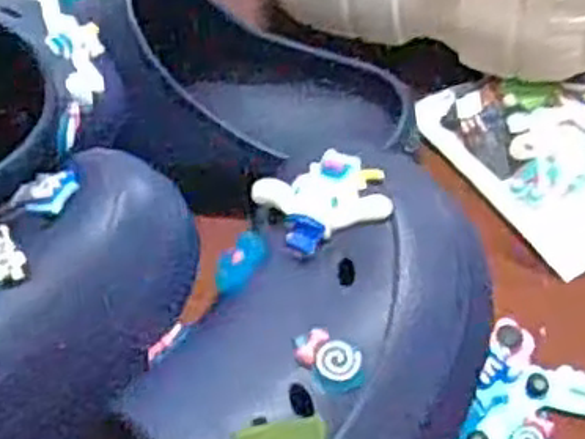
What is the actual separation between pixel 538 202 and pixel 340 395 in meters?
0.222

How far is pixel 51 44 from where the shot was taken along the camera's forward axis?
1.509 ft

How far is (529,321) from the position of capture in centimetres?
47.7

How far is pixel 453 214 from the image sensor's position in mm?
366

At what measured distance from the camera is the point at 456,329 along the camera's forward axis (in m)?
0.344

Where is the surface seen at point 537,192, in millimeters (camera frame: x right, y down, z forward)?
(127, -14, 509)

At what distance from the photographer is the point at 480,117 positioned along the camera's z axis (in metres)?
0.543

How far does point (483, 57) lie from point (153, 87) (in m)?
0.186

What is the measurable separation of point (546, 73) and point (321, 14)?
0.146m

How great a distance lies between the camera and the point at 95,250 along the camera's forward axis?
0.360 meters

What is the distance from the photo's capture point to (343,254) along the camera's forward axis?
0.355 metres

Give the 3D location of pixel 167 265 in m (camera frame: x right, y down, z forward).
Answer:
(-0.047, 0.017, 0.373)

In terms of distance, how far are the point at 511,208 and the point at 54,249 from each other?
0.252 meters

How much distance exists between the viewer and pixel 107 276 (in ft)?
1.185

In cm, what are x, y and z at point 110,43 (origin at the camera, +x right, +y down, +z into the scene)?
(-9.4, -9.2, 50.6)

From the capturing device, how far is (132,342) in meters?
0.366

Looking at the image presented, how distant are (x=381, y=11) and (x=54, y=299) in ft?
0.963
